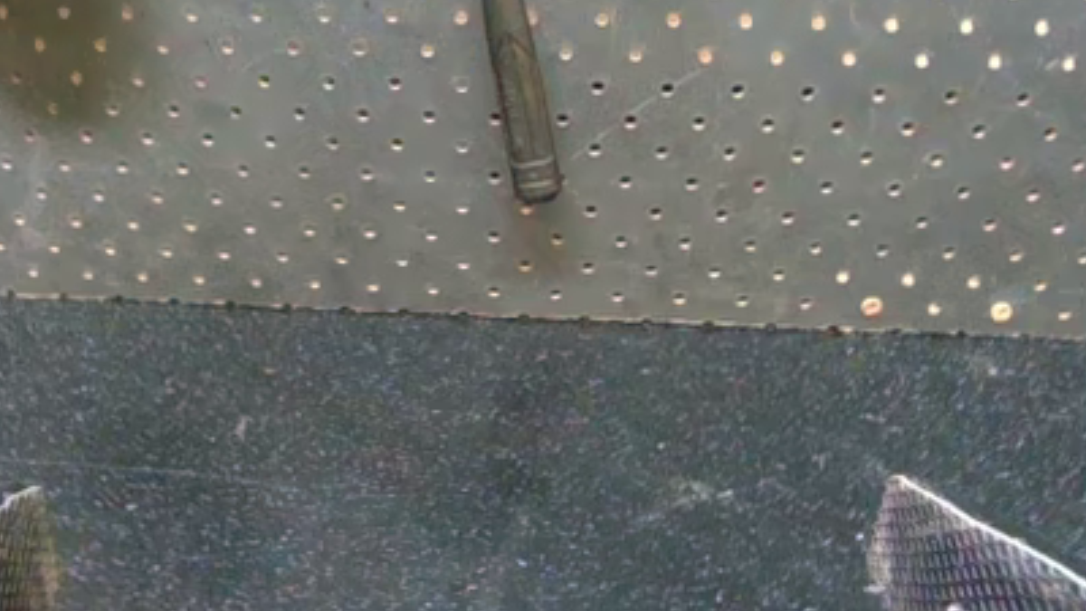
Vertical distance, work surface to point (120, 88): 9.8 centimeters
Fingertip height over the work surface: 15.2 centimeters
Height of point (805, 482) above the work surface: 0.0 centimeters
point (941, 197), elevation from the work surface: 6.2 centimeters
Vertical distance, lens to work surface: 22.9 centimeters
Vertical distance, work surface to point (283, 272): 1.7 centimeters
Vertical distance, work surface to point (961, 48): 11.9 centimeters
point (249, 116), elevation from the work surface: 8.8 centimeters
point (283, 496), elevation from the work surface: 0.0 centimeters
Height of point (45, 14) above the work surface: 12.7 centimeters
